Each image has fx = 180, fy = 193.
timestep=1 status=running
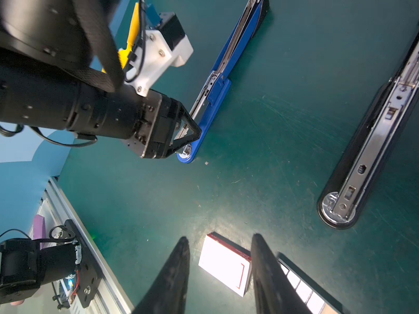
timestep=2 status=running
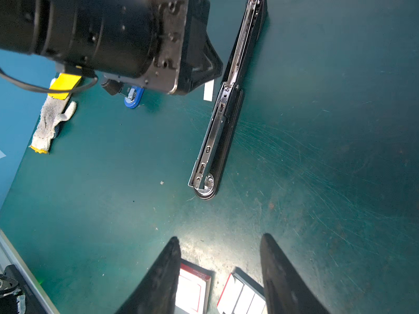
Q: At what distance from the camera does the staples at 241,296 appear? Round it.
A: 8 inches
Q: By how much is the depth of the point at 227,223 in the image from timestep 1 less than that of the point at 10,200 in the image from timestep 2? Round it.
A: 10 inches
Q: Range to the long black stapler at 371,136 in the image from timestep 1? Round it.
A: 6 inches
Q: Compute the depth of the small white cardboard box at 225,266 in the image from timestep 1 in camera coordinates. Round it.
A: 9 inches
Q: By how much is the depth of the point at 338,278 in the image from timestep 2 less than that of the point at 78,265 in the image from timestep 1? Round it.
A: 9 inches
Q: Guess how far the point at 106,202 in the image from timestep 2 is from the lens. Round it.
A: 13 inches
